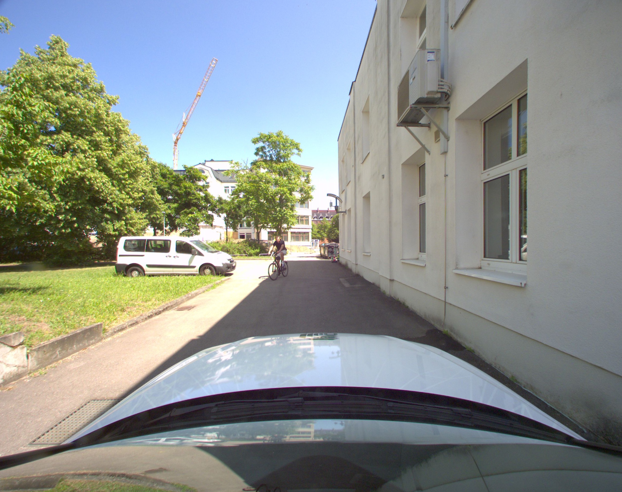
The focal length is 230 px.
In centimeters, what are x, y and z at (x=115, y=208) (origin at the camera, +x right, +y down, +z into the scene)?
(-1311, -235, 1530)

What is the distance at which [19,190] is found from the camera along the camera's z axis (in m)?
3.98

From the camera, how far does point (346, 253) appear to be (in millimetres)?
13701

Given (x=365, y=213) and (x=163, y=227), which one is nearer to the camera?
(x=365, y=213)

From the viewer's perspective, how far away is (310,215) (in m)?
60.1

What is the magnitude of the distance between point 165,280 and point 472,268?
9.24 meters

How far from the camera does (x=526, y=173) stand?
2.37 metres

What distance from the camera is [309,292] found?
7.19 metres

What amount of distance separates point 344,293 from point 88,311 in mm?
5638

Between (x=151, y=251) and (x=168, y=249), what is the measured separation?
2.42 ft

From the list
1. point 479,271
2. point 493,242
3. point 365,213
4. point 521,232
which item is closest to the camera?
point 521,232

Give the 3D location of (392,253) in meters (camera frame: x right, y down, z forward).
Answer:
(2.04, 0.23, 6.17)

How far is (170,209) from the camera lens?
82.8ft

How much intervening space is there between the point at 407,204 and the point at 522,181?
10.5 feet

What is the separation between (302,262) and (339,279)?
796 cm

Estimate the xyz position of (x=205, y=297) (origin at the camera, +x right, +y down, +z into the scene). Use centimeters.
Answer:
(-325, 155, 688)

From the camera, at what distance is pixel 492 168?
3315 millimetres

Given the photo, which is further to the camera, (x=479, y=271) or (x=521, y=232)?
(x=479, y=271)

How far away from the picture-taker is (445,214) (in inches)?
149

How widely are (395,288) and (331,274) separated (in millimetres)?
4992

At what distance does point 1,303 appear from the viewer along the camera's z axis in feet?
13.5

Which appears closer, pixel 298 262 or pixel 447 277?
pixel 447 277

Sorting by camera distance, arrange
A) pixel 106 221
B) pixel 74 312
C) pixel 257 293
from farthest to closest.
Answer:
pixel 106 221
pixel 257 293
pixel 74 312
